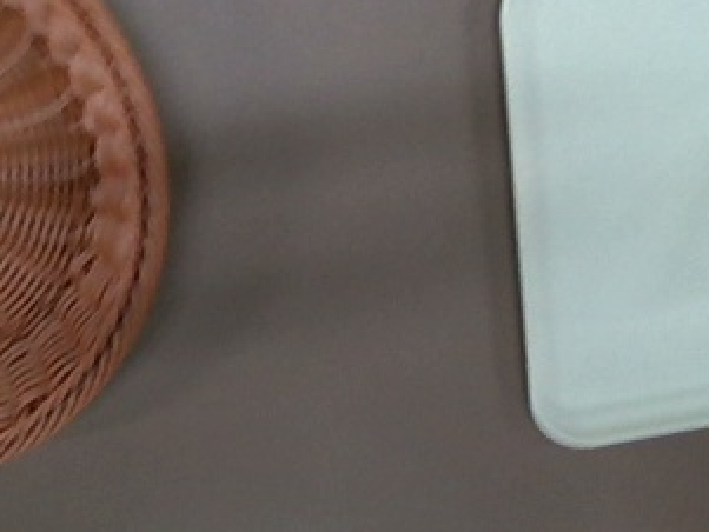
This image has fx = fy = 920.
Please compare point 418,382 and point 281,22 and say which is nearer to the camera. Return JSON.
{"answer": "point 281,22"}
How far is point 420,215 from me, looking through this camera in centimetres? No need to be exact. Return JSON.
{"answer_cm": 48}
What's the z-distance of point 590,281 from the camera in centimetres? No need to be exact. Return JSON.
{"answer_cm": 50}
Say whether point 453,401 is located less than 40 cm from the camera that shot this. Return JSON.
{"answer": false}
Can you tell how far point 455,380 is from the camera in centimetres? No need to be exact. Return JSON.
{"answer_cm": 51}
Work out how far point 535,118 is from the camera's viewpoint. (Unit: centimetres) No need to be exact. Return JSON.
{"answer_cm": 47}
